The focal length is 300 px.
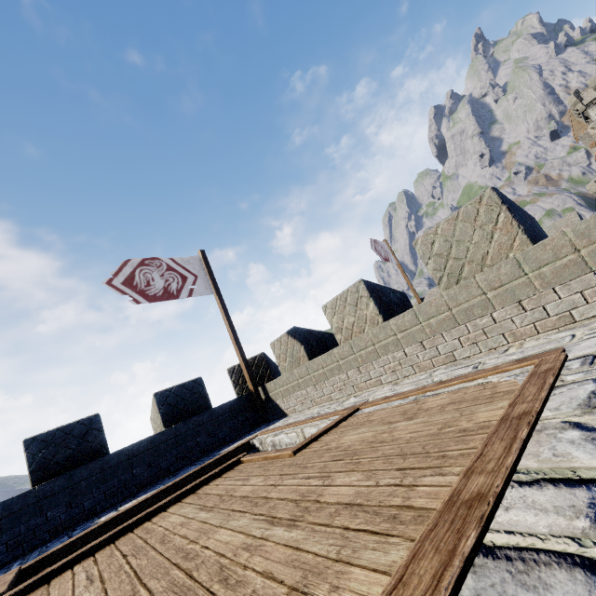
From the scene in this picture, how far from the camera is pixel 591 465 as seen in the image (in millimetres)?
1175

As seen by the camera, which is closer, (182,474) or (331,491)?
(331,491)

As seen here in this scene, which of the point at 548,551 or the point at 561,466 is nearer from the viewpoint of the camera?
the point at 548,551

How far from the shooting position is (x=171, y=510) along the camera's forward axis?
11.8 feet

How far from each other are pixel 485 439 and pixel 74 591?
11.1ft

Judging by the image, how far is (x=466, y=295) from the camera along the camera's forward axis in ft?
13.9

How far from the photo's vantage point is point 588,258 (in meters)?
3.27

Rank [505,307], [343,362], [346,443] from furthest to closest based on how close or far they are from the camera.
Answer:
[343,362], [505,307], [346,443]

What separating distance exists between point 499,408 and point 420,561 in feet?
4.97

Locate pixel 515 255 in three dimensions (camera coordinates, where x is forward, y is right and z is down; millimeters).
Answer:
(3760, 2743, -535)

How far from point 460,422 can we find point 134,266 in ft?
27.8

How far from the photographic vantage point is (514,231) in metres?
3.94

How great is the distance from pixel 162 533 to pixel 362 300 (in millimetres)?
4579

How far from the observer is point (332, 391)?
6.59m

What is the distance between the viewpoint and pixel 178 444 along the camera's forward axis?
7.38 meters

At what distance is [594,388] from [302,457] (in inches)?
101

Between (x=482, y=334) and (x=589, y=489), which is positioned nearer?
(x=589, y=489)

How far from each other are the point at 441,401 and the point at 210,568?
2322 mm

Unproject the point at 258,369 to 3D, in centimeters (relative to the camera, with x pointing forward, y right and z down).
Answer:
(951, -126, 227)

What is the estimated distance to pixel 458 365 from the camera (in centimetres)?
425

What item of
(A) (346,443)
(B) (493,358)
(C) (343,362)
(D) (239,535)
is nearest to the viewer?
(D) (239,535)

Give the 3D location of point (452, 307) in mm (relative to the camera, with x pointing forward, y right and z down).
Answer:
(4418, 2285, 145)

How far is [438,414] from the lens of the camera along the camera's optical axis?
2596 millimetres
